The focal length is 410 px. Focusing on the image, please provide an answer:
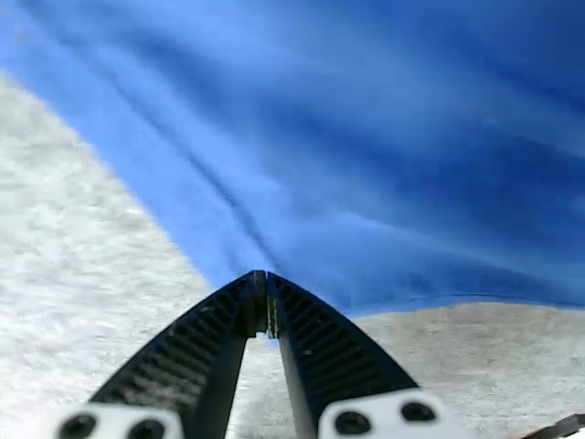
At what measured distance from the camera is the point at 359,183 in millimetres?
136

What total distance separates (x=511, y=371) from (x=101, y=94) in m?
0.222

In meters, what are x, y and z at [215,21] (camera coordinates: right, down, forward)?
(-0.017, -0.048, 0.105)

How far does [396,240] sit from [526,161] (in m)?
0.049

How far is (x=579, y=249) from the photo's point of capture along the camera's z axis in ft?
0.504

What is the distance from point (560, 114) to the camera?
119 millimetres

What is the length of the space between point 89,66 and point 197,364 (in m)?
0.083

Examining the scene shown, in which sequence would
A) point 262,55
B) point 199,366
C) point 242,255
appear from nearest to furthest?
1. point 199,366
2. point 262,55
3. point 242,255

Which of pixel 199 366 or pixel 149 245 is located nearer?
pixel 199 366

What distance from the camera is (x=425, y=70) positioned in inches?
4.41

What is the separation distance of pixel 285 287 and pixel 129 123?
0.220ft

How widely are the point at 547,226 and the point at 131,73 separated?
0.145 m

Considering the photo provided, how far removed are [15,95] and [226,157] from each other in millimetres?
61

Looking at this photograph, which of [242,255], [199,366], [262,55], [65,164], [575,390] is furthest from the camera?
[575,390]

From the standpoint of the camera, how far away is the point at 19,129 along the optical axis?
0.125m

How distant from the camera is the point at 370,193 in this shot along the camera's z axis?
0.139 meters

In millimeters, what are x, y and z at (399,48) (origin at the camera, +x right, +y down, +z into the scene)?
(31, -43, 108)

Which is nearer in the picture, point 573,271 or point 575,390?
point 573,271

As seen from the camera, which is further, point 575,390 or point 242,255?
point 575,390

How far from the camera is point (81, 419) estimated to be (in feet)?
0.235

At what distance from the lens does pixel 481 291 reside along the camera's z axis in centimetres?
17.1

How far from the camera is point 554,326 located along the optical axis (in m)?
0.185

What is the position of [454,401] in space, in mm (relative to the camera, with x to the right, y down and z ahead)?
(96, 104, 231)
